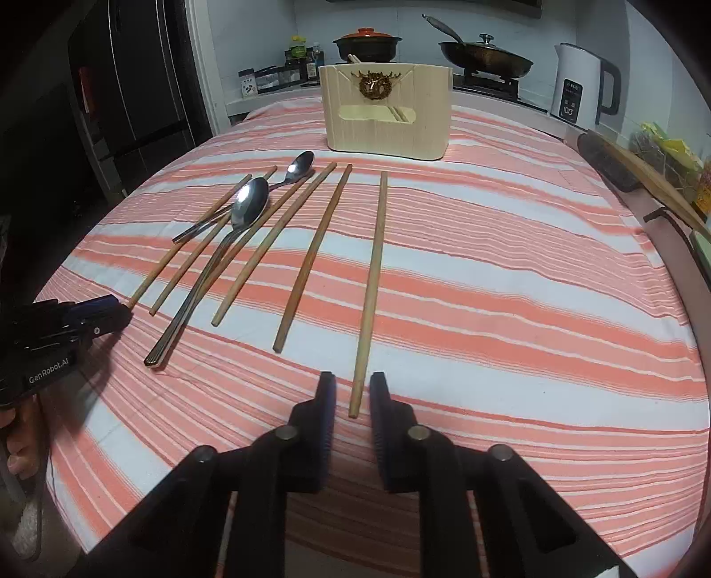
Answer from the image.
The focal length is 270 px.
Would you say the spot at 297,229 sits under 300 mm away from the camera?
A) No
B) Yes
B

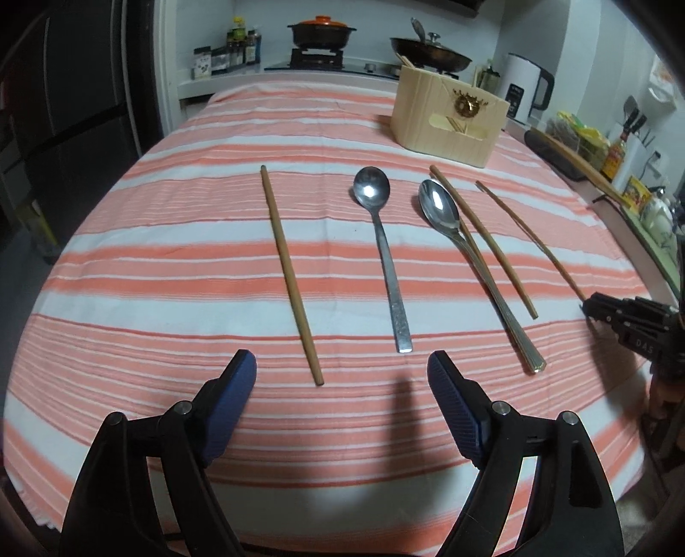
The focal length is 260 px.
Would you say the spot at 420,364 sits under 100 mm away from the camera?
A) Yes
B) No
B

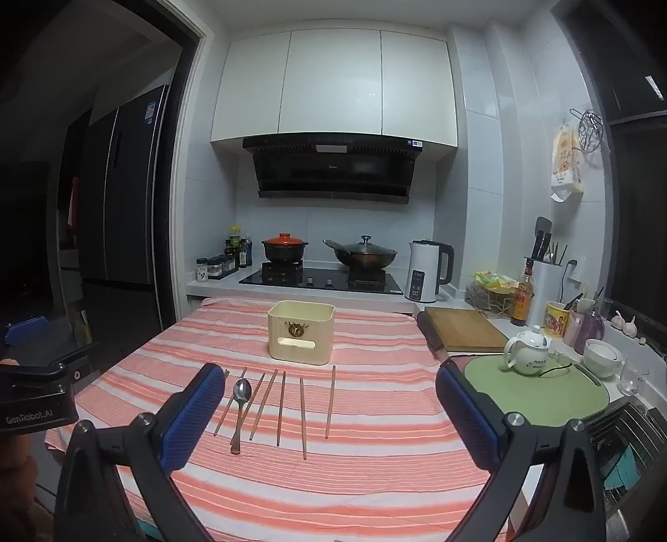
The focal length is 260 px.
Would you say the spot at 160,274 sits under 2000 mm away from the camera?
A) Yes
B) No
A

